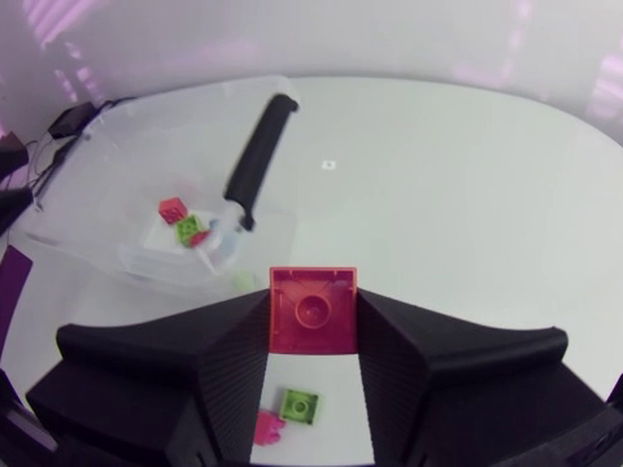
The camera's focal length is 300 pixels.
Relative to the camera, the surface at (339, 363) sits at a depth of 265 mm.
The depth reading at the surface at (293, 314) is 101 mm.
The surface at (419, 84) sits 494 mm from the camera.
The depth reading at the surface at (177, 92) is 262 mm.
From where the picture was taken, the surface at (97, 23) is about 497 mm away.
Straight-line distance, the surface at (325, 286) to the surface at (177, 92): 272 mm.
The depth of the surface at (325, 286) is 103 mm.
